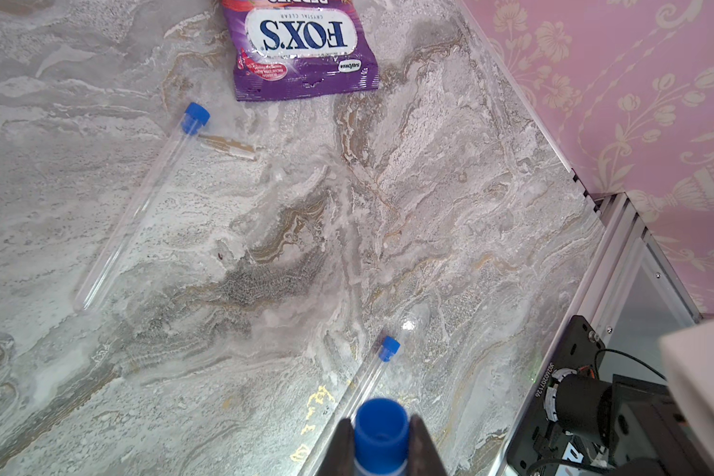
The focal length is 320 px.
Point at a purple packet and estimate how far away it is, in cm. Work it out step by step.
Pixel: (303, 53)
Edge pixels: (231, 35), (359, 20)
Size in pixels = √((359 − 231)² + (35 − 20)²) = 129 px
Actual size ≈ 11.5 cm
Depth = focal length × actual size / size in pixels = 320 × 11.5 / 129 = 28.5 cm
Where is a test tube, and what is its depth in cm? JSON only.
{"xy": [99, 281], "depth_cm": 22.5}
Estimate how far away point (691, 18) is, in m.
0.34
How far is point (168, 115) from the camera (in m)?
0.25
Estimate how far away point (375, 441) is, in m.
0.08
